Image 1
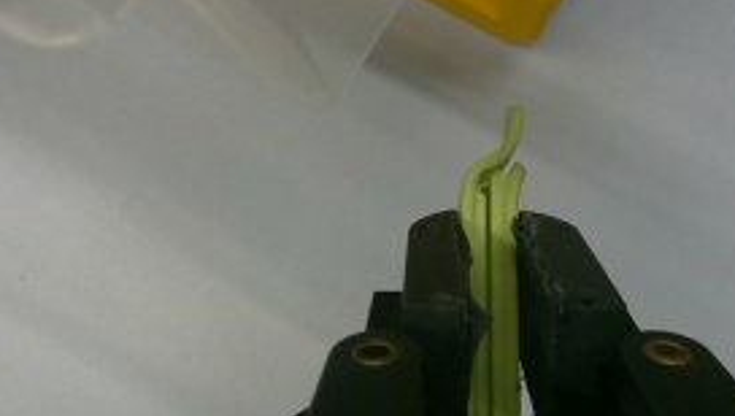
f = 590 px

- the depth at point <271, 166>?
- I'd estimate 0.24 metres.
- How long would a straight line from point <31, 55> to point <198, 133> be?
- Best guess: 0.08 metres.
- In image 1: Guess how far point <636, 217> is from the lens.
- Roughly 0.22 metres from the viewpoint.
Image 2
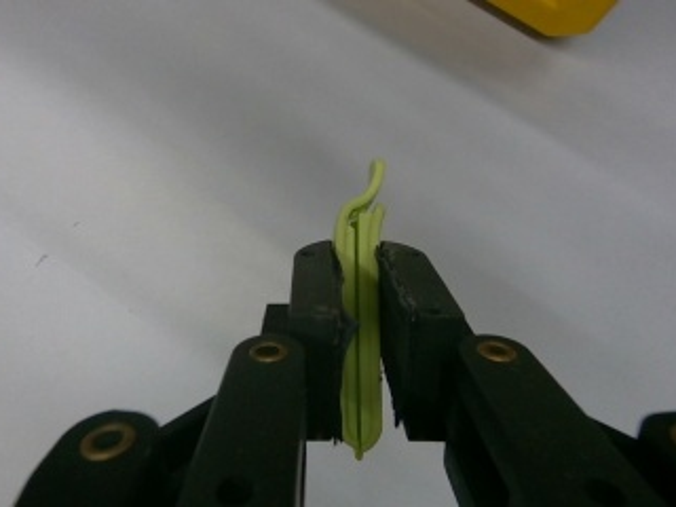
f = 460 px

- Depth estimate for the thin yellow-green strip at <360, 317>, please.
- About 0.09 metres.
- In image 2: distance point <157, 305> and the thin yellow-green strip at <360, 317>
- Roughly 0.12 metres in a straight line.
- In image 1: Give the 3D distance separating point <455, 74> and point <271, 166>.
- It's about 0.08 metres.
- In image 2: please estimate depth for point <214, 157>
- That's 0.19 metres.
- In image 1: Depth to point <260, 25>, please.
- 0.25 metres or so.
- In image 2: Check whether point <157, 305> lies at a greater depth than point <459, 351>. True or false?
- True
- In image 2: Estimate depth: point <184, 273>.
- Close to 0.18 metres.
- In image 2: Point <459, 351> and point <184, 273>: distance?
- About 0.14 metres apart.
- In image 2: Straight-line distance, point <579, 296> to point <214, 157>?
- roughly 0.16 metres
